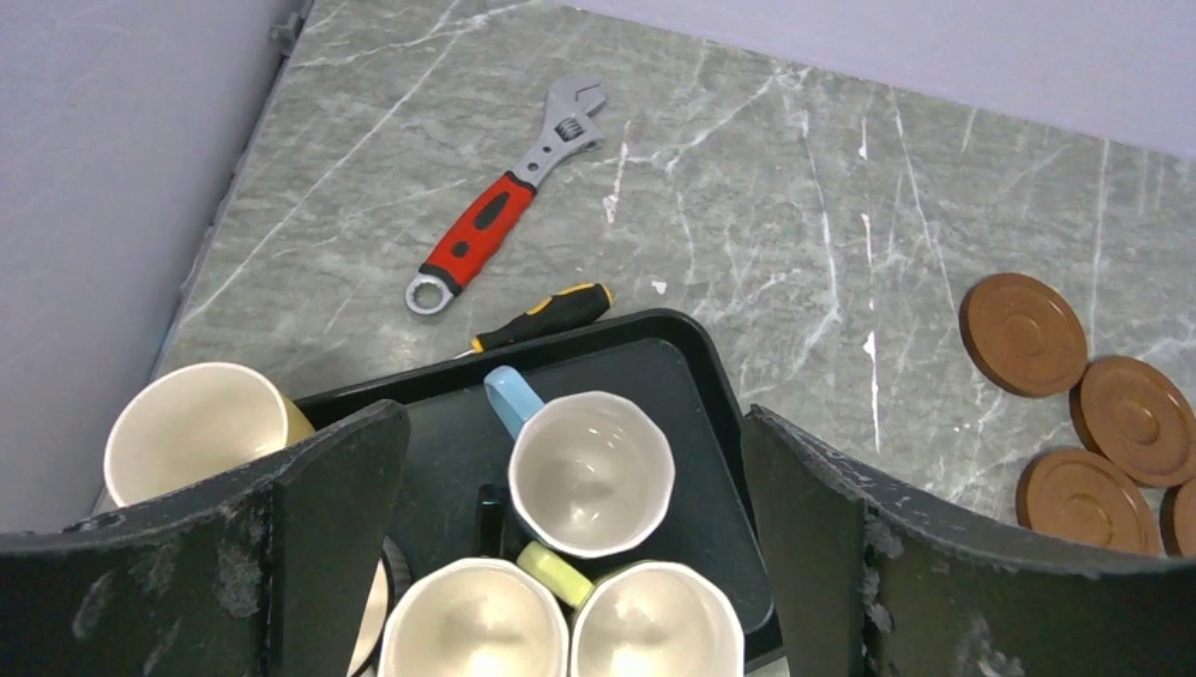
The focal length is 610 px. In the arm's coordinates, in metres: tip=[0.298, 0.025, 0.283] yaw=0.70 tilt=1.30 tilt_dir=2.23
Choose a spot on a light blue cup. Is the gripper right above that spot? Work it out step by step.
Light blue cup: at (591, 471)
Spot straight below the gripper: (525, 507)
Gap right in the image ≈ 0.037 m
Gap up in the image ≈ 0.025 m
Image right, in the arm's axes = (cos(yaw), sin(yaw)) = (cos(0.70), sin(0.70)) = (0.765, 0.644)
Image up, in the arm's axes = (-sin(yaw), cos(yaw)) = (-0.644, 0.765)
Move = gap right × image right + gap up × image up = 0.037 × (0.765, 0.644) + 0.025 × (-0.644, 0.765) = (0.012, 0.043) m
Goal = tip + move = (0.298, 0.025) + (0.012, 0.043) = (0.310, 0.068) m
Distance to move = √(0.012² + 0.043²) = 0.045 m
Lined up (within 0.02 m)? 0.045 ≥ 0.02, so no
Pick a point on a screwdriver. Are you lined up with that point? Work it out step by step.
Screwdriver: at (574, 306)
Spot straight below the gripper: (525, 507)
Gap right in the image ≈ 0.030 m
Gap up in the image ≈ 0.149 m
Image right, in the arm's axes = (cos(yaw), sin(yaw)) = (cos(0.70), sin(0.70)) = (0.765, 0.644)
Image up, in the arm's axes = (-sin(yaw), cos(yaw)) = (-0.644, 0.765)
Move = gap right × image right + gap up × image up = 0.030 × (0.765, 0.644) + 0.149 × (-0.644, 0.765) = (-0.073, 0.133) m
Goal = tip + move = (0.298, 0.025) + (-0.073, 0.133) = (0.225, 0.158) m
Distance to move = √((-0.073)² + 0.133²) = 0.152 m
Lined up (within 0.02 m)? 0.152 ≥ 0.02, so no
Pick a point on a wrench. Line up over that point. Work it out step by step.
Wrench: at (570, 134)
Spot straight below the gripper: (525, 507)
Gap right in the image ≈ 0.023 m
Gap up in the image ≈ 0.310 m
Image right, in the arm's axes = (cos(yaw), sin(yaw)) = (cos(0.70), sin(0.70)) = (0.765, 0.644)
Image up, in the arm's axes = (-sin(yaw), cos(yaw)) = (-0.644, 0.765)
Move = gap right × image right + gap up × image up = 0.023 × (0.765, 0.644) + 0.310 × (-0.644, 0.765) = (-0.182, 0.252) m
Goal = tip + move = (0.298, 0.025) + (-0.182, 0.252) = (0.116, 0.277) m
Distance to move = √((-0.182)² + 0.252²) = 0.311 m
Lined up before the move (within 0.02 m)? 0.311 ≥ 0.02, so no
